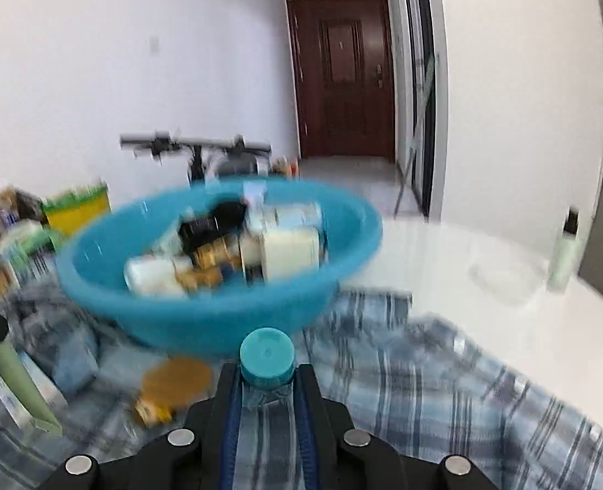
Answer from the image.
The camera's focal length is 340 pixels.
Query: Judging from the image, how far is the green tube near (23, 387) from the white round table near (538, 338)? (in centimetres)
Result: Just about 46.3 centimetres.
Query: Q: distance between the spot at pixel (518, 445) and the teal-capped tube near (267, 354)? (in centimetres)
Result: 18.7 centimetres or so.
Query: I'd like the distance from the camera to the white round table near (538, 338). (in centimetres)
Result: About 28.5 centimetres from the camera.
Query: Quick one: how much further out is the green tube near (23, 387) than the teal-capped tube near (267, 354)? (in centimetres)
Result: About 4.3 centimetres.
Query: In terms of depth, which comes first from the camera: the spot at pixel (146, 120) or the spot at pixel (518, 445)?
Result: Looks like the spot at pixel (518, 445).
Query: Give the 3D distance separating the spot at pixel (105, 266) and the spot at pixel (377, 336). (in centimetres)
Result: Somewhere around 29.4 centimetres.
